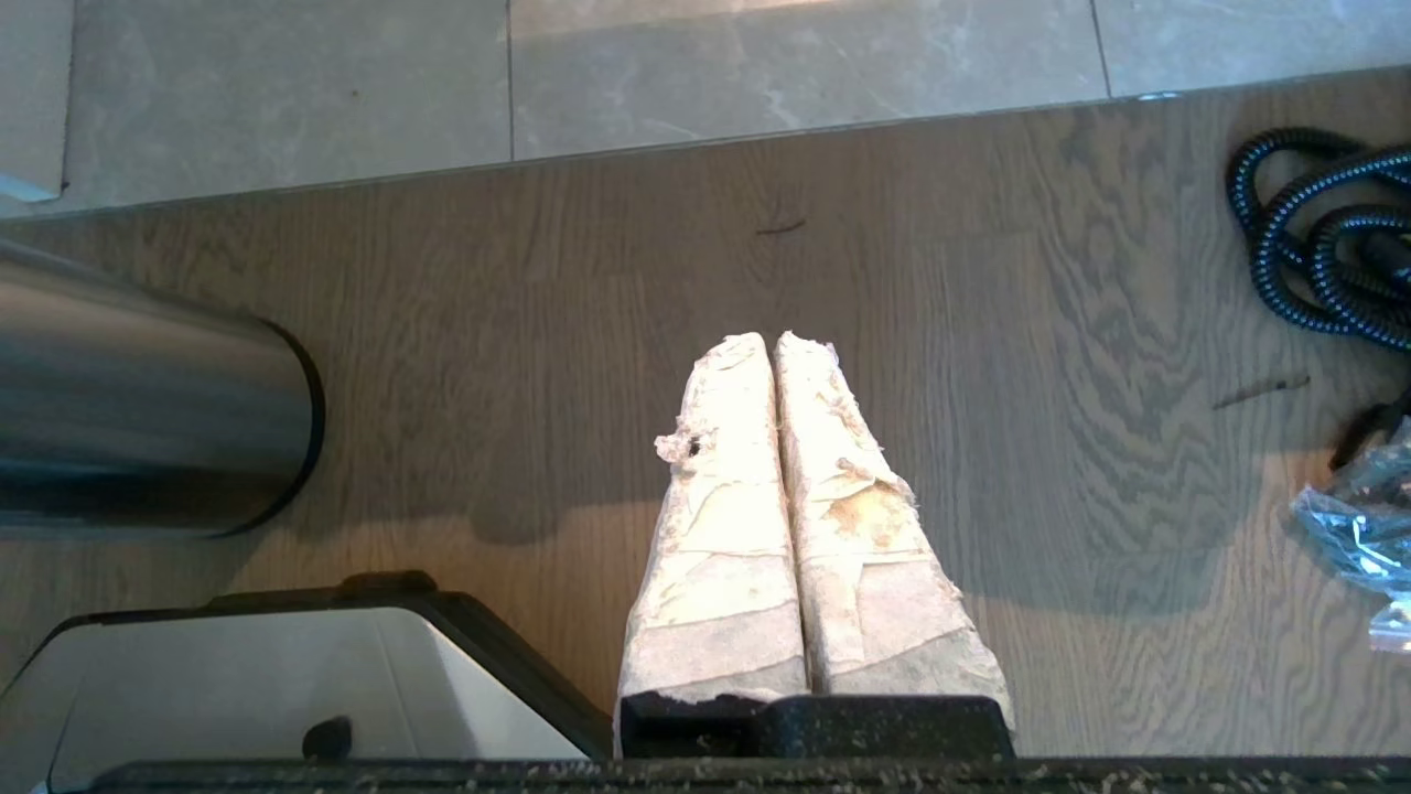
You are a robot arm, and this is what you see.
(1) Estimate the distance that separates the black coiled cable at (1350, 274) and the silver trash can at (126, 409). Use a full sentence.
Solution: From the black coiled cable at (1350, 274) to the silver trash can at (126, 409) it is 1.020 m.
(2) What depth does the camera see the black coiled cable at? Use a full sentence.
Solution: The black coiled cable lies at roughly 0.647 m from the camera.
